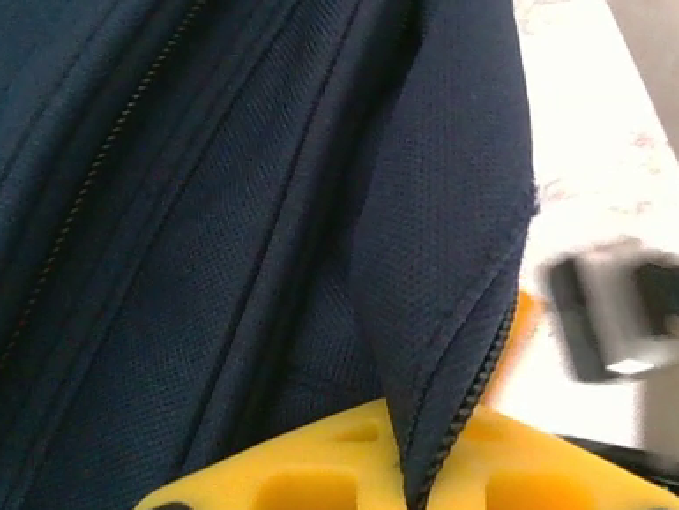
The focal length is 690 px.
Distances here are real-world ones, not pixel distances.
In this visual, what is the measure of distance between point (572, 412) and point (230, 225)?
386 millimetres

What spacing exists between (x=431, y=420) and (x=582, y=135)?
46.1cm

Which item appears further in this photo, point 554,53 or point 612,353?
point 554,53

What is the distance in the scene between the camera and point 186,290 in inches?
4.27

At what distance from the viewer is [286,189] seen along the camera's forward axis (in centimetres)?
10.9

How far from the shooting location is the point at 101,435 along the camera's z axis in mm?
105

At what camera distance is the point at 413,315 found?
75mm

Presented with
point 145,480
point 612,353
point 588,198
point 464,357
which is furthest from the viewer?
point 588,198

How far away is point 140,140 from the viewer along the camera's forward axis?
112 mm

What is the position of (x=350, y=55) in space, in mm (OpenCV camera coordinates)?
(2, -33, 112)

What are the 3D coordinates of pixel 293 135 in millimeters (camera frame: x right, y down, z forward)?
(-7, -19, 111)

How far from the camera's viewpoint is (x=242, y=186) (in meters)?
0.111

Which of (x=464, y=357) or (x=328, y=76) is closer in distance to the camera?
(x=464, y=357)

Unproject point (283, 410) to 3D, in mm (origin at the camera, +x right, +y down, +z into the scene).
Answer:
(-9, 24, 111)

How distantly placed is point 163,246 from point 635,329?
13.9 cm

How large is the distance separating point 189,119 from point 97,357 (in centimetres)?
4.0

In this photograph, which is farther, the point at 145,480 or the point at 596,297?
the point at 596,297

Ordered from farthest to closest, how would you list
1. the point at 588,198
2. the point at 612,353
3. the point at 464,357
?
the point at 588,198 → the point at 612,353 → the point at 464,357

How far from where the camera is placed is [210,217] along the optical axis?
11.1cm

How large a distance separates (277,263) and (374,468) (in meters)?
0.043

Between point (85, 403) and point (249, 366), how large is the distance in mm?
25

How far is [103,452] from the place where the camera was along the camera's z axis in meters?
0.104

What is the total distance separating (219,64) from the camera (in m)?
0.115
